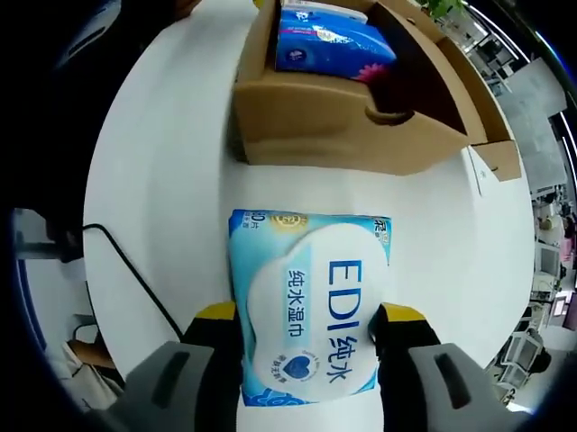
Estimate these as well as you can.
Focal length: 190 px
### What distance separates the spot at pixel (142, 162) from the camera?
13.9cm

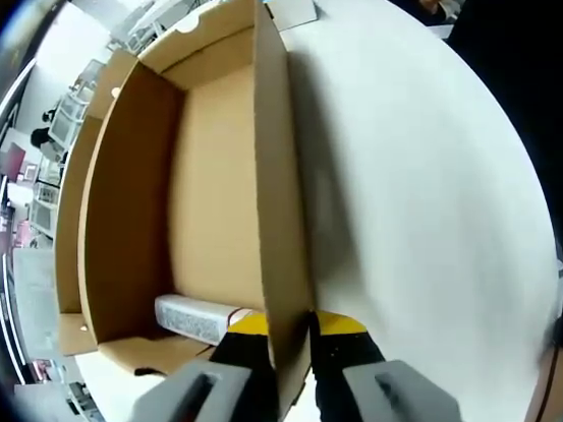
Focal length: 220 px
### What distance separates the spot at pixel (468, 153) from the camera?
11.8cm

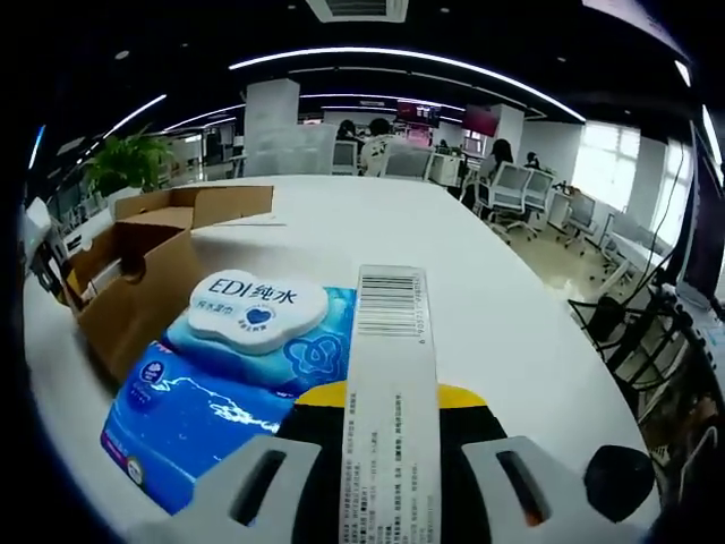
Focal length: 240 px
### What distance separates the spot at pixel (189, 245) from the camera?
18.7cm

